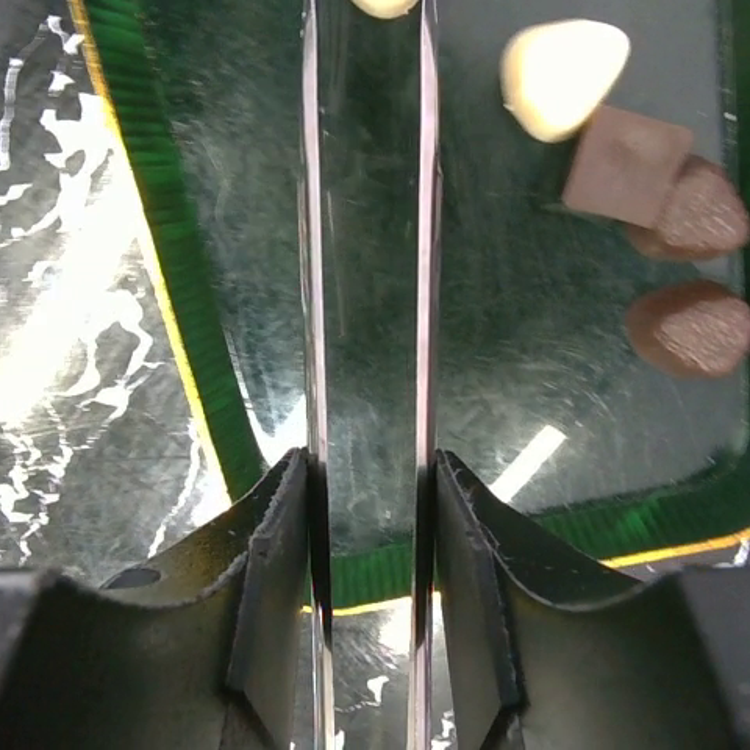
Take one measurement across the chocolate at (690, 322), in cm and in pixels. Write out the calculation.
Real size ≈ 2.9 cm
Endpoints: (690, 282), (690, 377)
Size in pixels = 377 − 282 = 95 px
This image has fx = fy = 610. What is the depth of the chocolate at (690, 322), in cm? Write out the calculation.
Distance = focal length × real size ÷ size in pixels = 610 × 2.9 ÷ 95 = 18.6 cm
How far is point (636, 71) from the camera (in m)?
0.175
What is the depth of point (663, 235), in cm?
17.1
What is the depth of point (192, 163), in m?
0.181
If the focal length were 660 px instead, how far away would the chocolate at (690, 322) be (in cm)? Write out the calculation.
Distance = focal length × real size ÷ size in pixels = 660 × 2.9 ÷ 95 = 20.1 cm
